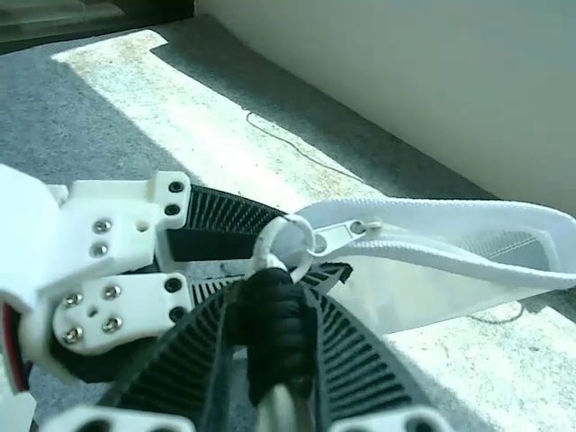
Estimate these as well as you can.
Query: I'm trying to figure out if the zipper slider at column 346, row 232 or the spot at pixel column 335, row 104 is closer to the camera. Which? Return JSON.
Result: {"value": "zipper slider at column 346, row 232"}
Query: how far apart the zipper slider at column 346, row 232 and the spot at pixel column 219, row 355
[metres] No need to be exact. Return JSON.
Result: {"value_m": 0.08}
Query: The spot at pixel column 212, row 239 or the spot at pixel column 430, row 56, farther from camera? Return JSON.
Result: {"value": "spot at pixel column 430, row 56"}
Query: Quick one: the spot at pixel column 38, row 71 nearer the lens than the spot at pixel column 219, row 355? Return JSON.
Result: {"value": false}
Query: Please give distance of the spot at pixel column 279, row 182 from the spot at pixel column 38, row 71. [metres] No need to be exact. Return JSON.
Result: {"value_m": 0.38}
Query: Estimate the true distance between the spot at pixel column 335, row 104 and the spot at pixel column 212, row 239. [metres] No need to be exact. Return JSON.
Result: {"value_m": 0.50}
